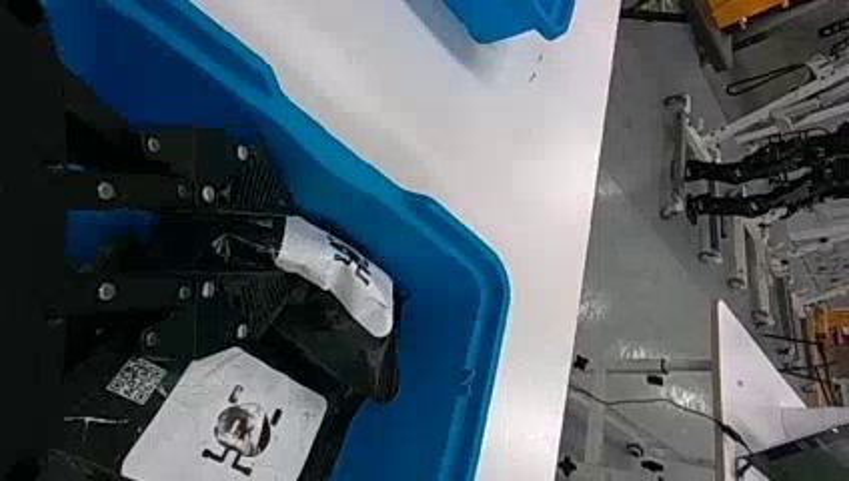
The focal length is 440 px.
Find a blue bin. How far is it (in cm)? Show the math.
Location: (497, 19)
Edges: (461, 22), (569, 22)
Apparent size = 569 - 461 = 108 px
Physical size ≈ 9.1 cm
Distance from the camera = focal length * physical size / apparent size = 440 * 9.1 / 108 = 37.1 cm
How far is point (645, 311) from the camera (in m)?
2.325
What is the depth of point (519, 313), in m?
0.374
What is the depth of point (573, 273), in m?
0.444
